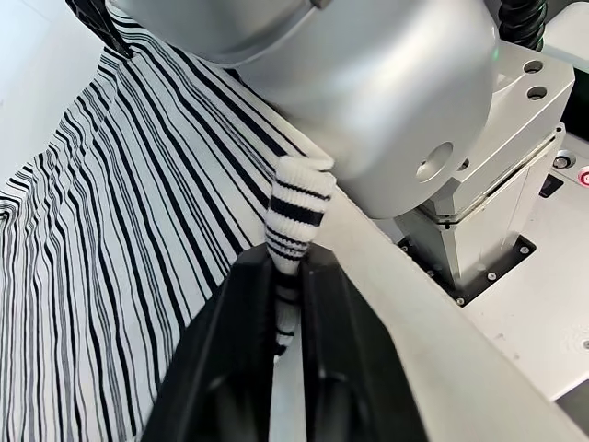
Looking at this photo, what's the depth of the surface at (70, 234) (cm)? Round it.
20 cm
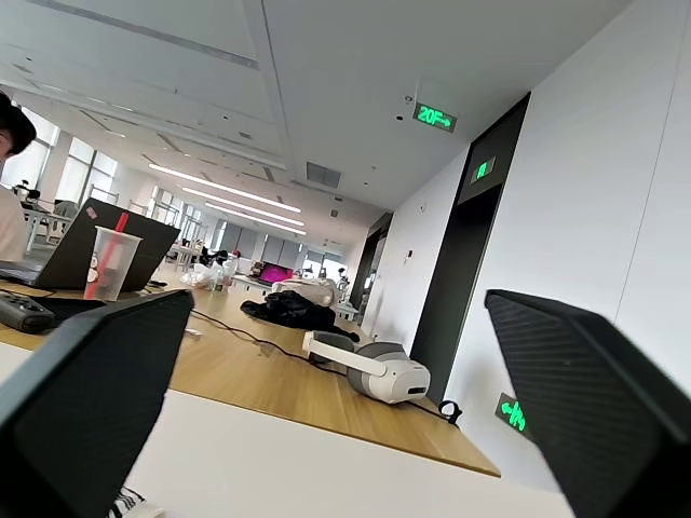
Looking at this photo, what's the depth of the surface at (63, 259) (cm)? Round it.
71 cm
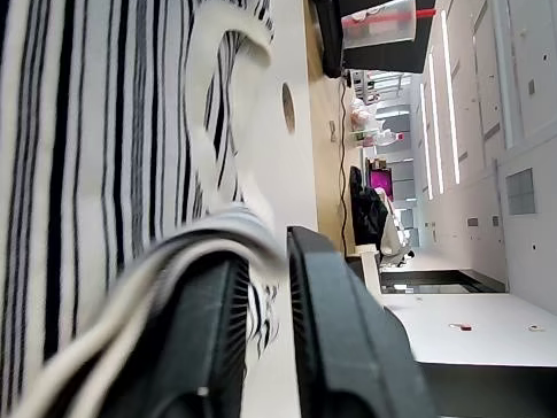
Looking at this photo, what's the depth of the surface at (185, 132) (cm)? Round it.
13 cm
